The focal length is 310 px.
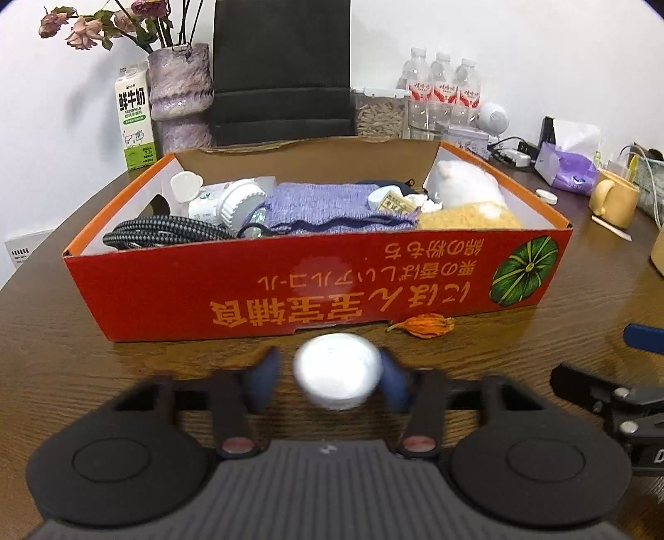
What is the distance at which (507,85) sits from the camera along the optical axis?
56.5cm

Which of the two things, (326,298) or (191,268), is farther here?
(326,298)

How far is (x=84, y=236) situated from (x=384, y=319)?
0.194 metres

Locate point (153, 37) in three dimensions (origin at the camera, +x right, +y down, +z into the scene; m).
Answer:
(-0.326, -0.445, 0.374)

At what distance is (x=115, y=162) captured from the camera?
1.997 feet

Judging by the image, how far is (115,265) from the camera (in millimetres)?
132

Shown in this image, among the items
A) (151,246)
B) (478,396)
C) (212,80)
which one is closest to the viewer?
(478,396)

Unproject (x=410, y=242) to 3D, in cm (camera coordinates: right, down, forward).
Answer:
(4.0, -1.7, 14.9)

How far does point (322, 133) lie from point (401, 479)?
1.873ft

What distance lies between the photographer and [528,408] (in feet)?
0.231

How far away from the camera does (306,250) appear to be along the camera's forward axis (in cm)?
14.4

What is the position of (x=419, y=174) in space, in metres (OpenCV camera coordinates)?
(0.113, -0.129, 0.363)

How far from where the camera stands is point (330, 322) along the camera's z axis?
18.0 centimetres

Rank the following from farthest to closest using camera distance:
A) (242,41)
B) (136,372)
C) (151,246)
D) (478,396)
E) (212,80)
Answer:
1. (212,80)
2. (242,41)
3. (136,372)
4. (151,246)
5. (478,396)

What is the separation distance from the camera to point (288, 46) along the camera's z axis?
0.434 meters

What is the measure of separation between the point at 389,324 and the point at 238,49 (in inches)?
21.15

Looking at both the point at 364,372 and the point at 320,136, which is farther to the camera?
the point at 320,136

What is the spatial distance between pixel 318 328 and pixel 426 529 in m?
0.154

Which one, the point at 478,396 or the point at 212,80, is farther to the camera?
the point at 212,80

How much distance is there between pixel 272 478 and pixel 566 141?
2.334 feet

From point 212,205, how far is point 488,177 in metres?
0.230

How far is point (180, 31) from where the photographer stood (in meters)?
0.376

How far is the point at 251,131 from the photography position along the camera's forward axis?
51.8cm
